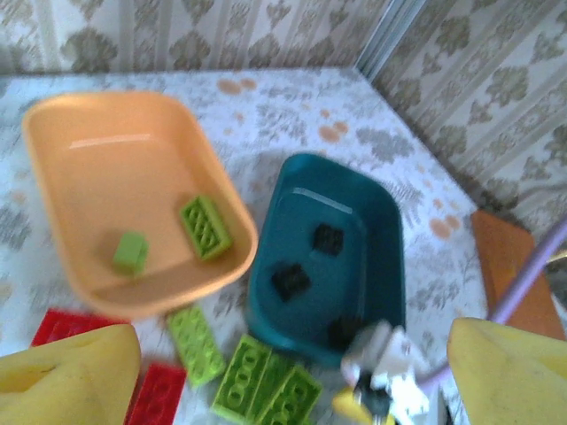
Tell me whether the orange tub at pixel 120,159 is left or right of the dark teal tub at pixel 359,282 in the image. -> Left
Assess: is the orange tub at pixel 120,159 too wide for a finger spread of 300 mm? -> No
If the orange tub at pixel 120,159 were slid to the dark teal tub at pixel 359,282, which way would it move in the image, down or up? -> Down
